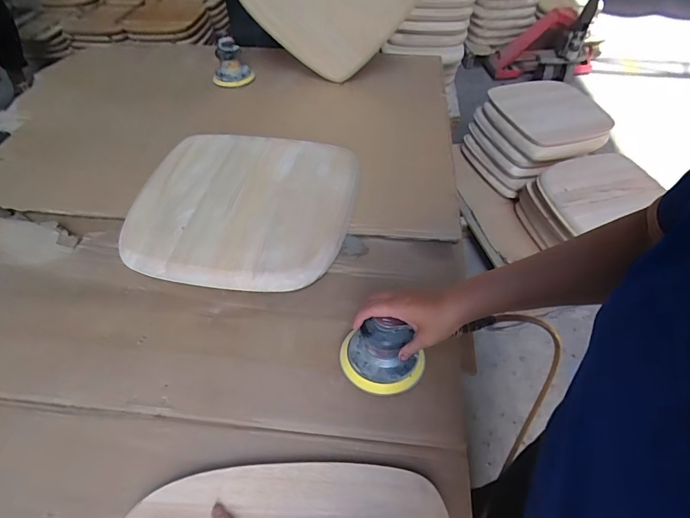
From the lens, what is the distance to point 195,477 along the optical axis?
497 mm

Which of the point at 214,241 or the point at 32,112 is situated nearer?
the point at 214,241

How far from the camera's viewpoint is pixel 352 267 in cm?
71.6

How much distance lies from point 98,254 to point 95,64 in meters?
0.78

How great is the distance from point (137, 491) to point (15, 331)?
1.136ft

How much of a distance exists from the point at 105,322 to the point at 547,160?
1.53 m

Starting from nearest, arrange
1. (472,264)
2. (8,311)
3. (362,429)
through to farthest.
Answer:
(362,429) → (8,311) → (472,264)

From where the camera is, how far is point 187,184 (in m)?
0.78

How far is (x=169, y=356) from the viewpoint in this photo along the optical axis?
24.41 inches

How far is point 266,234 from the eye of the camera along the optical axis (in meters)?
0.71

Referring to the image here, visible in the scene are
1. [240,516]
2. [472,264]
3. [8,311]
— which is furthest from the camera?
[472,264]

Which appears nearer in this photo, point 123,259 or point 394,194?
point 123,259

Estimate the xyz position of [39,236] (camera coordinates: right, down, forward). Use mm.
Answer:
(-575, -43, 744)

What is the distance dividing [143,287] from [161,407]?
0.22 meters

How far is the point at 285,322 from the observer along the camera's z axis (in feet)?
2.11

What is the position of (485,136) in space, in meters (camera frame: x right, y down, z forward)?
(0.599, -0.519, 1.680)

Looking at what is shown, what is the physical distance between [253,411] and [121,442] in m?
0.18

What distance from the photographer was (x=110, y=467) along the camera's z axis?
0.53 meters

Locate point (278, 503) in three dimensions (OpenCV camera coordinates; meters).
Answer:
(-0.081, 0.297, 0.479)

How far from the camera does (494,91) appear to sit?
5.168 feet

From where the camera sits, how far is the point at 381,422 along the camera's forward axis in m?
0.56

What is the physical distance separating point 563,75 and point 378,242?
2300 millimetres

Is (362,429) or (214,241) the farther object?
(214,241)
